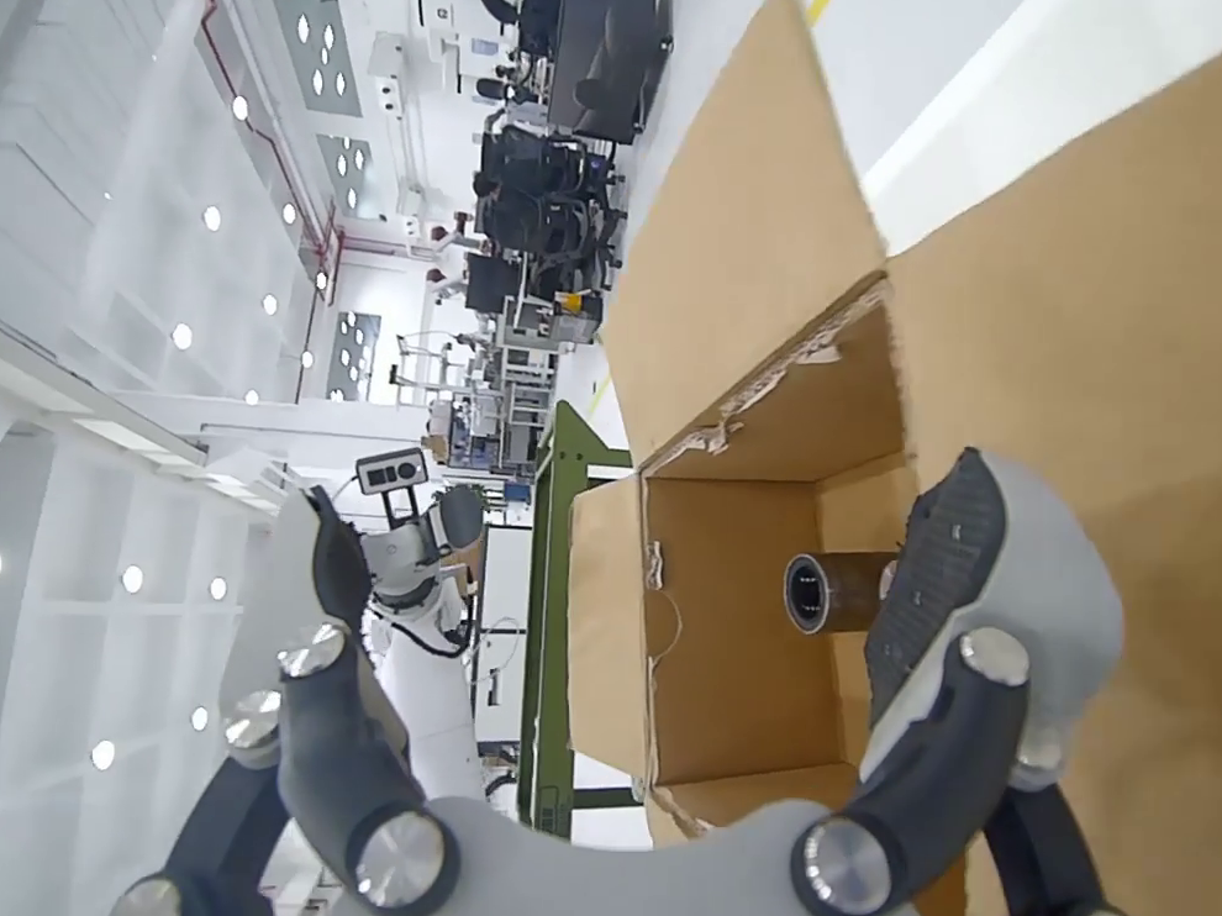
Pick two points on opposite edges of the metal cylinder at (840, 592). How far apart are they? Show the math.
Actual span ≈ 4.8 cm
Edges: (839, 553), (842, 631)
Span in the image = √((842 - 839)² + (631 - 553)²) = 78 px
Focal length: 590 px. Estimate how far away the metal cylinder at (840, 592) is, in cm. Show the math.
Distance = focal length · actual span / span in the image = 590 · 4.8 / 78 = 36.3 cm
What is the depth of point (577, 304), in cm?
425.2
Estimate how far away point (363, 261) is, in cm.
717.2
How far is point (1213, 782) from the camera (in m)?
0.091
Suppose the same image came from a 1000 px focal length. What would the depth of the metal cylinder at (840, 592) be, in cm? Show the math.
Distance = focal length · actual span / span in the image = 1000 · 4.8 / 78 = 61.5 cm
